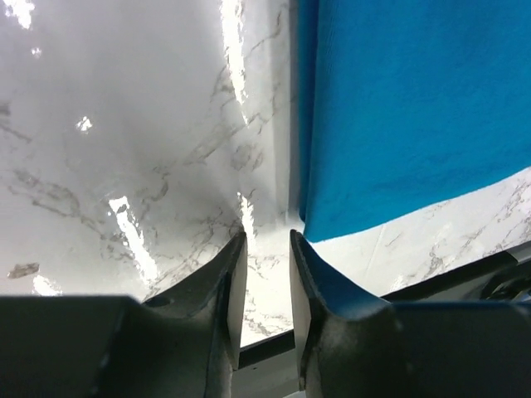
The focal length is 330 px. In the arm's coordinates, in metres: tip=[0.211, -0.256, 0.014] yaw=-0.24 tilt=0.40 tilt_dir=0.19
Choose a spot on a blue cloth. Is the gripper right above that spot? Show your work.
Blue cloth: pixel (416, 86)
Spot straight below the gripper: (261, 231)
Error right in the image ≈ 0.062 m
Error up in the image ≈ 0.063 m
Image right, in the arm's axes = (cos(yaw), sin(yaw)) = (cos(-0.24), sin(-0.24)) = (0.971, -0.238)
Image up, in the arm's axes = (-sin(yaw), cos(yaw)) = (0.238, 0.971)
Move = error right × image right + error up × image up = 0.062 × (0.971, -0.238) + 0.063 × (0.238, 0.971) = (0.075, 0.046) m
Goal = tip + move = (0.211, -0.256) + (0.075, 0.046) = (0.286, -0.210) m
Distance to move = √(0.075² + 0.046²) = 0.088 m
Lined up (within 0.02 m)? 0.088 ≥ 0.02, so no
